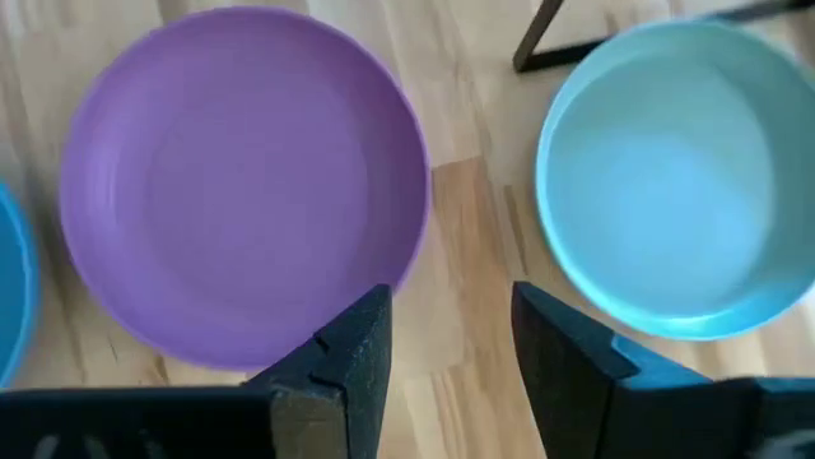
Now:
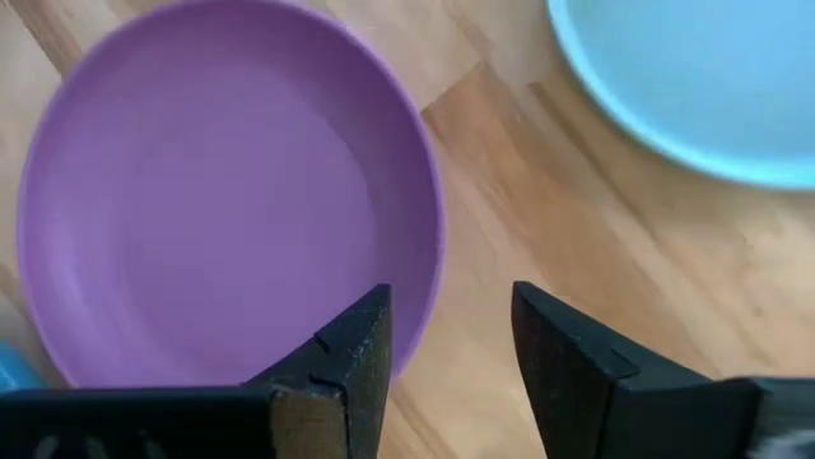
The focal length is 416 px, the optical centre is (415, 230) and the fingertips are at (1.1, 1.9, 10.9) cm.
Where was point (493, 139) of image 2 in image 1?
[466, 213]
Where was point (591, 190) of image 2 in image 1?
[513, 274]
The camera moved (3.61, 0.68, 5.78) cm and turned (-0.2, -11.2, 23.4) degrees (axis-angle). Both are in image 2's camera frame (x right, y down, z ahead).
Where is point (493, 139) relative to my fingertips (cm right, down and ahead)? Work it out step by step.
In image 1: (466, 213)
Lens distortion: small
Without the rotation = (466, 213) rotated by (0.2, 11.2, -23.4) degrees = (537, 174)
Disparity in x = 537 - 493 = 44 px
Pixels from centre = 537 - 415 = 122 px
Depth = (focal length * move right - pixels from centre * move ahead) / disparity = (416 * 3.61 - 122 * 5.78) / 44 = (1501.76 - 705.16) / 44 = 796.6 / 44 = 18.1 cm
Right of the camera = (x - centre x) * depth / focal length = (493 - 415) * 18.1 / 416 = 3.4 cm
Down from the camera = (y - centre y) * depth / focal length = (139 - 230) * 18.1 / 416 = -4.0 cm
From the fingertips = (right, down, depth) - fingertips = (3.4, -4.0, 18.1) - (1.1, 1.9, 10.9) = (2.3, -5.9, 7.2) cm
Between the fingers? no
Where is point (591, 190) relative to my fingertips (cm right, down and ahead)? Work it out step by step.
In image 1: (513, 274)
Lens distortion: small
Without the rotation = (513, 274) rotated by (0.2, 11.2, -23.4) degrees = (612, 213)
Disparity in y = 213 - 190 = 23 px
Pixels from centre = 213 - 230 = -17 px
Depth = (focal length * move down - pixels from centre * move ahead) / disparity = (416 * 0.68 - (-17) * 5.78) / 23 = (282.88 - (-98.26)) / 23 = 381.14 / 23 = 16.6 cm
Right of the camera = (x - centre x) * depth / focal length = (591 - 415) * 16.6 / 416 = 7.0 cm
Down from the camera = (y - centre y) * depth / focal length = (190 - 230) * 16.6 / 416 = -1.6 cm
From the fingertips = (right, down, depth) - fingertips = (7.0, -1.6, 16.6) - (1.1, 1.9, 10.9) = (5.9, -3.5, 5.7) cm
Between the fingers? no
